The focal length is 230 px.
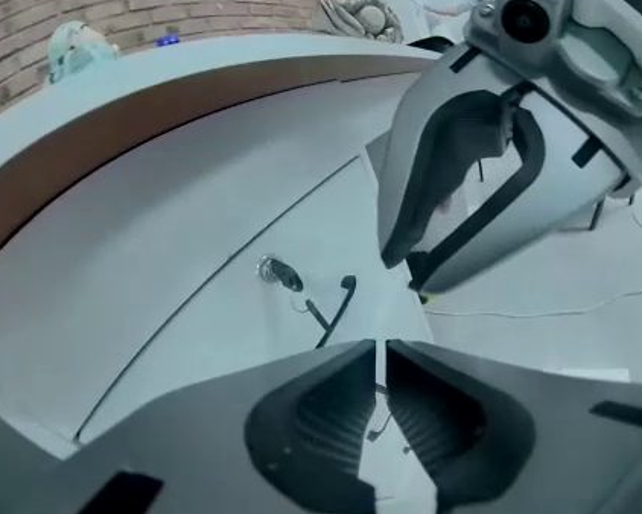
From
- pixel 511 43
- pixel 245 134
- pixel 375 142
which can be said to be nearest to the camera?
pixel 511 43

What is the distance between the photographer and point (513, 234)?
8.3cm

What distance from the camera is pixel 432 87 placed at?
93 millimetres

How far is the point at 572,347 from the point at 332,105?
811mm

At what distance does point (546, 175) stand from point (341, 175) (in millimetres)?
177

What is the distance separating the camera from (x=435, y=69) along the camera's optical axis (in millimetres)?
90

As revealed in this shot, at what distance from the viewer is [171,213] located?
116 millimetres

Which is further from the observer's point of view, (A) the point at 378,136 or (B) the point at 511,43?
(A) the point at 378,136

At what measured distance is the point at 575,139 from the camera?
0.055 meters

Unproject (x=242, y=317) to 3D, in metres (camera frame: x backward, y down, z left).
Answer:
(-0.156, 0.040, 0.053)

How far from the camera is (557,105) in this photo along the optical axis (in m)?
0.057

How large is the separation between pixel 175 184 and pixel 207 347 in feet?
0.312

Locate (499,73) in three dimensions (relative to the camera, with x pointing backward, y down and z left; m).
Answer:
(-0.070, -0.092, -0.085)

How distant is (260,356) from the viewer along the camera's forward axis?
16.7 centimetres

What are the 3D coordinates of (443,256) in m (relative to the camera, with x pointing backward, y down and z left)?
(-0.105, 0.001, -0.061)

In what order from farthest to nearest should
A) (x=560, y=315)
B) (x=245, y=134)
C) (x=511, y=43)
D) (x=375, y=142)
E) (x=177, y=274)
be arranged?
1. (x=560, y=315)
2. (x=375, y=142)
3. (x=245, y=134)
4. (x=177, y=274)
5. (x=511, y=43)

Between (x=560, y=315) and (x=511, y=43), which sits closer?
(x=511, y=43)

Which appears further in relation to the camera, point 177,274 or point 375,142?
point 375,142

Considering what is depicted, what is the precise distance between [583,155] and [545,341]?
0.706 metres

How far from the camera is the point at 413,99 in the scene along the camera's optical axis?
10.2 cm

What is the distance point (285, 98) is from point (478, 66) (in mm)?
141

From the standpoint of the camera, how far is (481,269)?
3.79 inches

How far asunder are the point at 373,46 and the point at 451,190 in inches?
5.31
